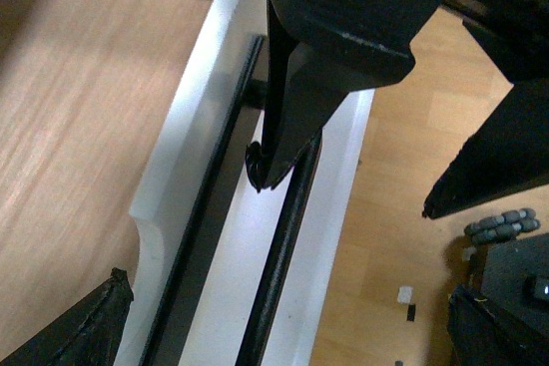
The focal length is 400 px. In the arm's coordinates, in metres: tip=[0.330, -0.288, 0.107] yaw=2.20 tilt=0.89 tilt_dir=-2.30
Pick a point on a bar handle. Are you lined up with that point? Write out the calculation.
Bar handle: at (272, 280)
Where the gripper would land, going straight down: (294, 291)
Gap right in the picture ≈ -0.006 m
Gap up in the picture ≈ 0.003 m
Picture right, in the arm's axes = (cos(yaw), sin(yaw)) = (cos(2.20), sin(2.20)) = (-0.589, 0.808)
Picture up, in the arm's axes = (-sin(yaw), cos(yaw)) = (-0.808, -0.589)
Move = gap right × picture right + gap up × picture up = -0.006 × (-0.589, 0.808) + 0.003 × (-0.808, -0.589) = (0.001, -0.007) m
Target = tip + move = (0.330, -0.288) + (0.001, -0.007) = (0.331, -0.295) m
Distance to move = √(0.001² + (-0.007)²) = 0.007 m
Lined up (within 0.02 m)? 0.007 < 0.02, so yes
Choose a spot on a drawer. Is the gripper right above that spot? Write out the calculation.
Drawer: at (46, 150)
Where the gripper would land, going straight down: (294, 291)
Gap right in the picture ≈ -0.163 m
Gap up in the picture ≈ 0.095 m
Picture right, in the arm's axes = (cos(yaw), sin(yaw)) = (cos(2.20), sin(2.20)) = (-0.589, 0.808)
Picture up, in the arm's axes = (-sin(yaw), cos(yaw)) = (-0.808, -0.589)
Move = gap right × picture right + gap up × picture up = -0.163 × (-0.589, 0.808) + 0.095 × (-0.808, -0.589) = (0.019, -0.188) m
Target = tip + move = (0.330, -0.288) + (0.019, -0.188) = (0.349, -0.476) m
Distance to move = √(0.019² + (-0.188)²) = 0.189 m
Lined up (within 0.02 m)? 0.189 ≥ 0.02, so no
